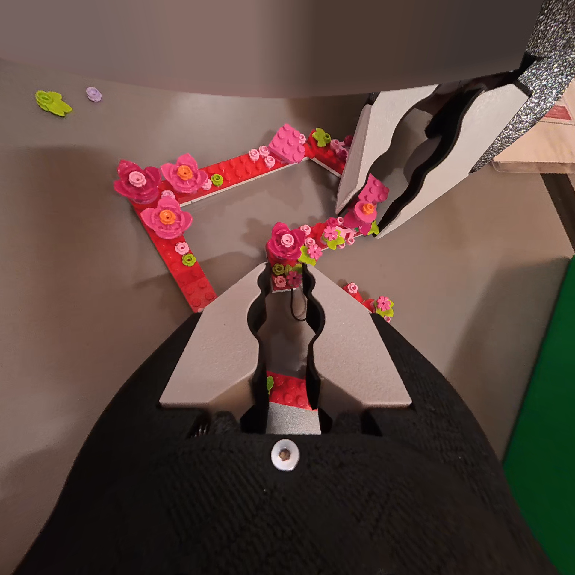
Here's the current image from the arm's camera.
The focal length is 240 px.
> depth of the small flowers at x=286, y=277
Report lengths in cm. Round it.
15 centimeters
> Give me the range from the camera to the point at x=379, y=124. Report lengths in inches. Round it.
5 inches
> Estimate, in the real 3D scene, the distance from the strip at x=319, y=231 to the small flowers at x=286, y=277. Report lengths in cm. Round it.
4 centimeters
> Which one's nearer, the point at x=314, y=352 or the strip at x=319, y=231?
The point at x=314, y=352
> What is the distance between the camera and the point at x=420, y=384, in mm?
68 millimeters
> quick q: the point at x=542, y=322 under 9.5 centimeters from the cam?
No
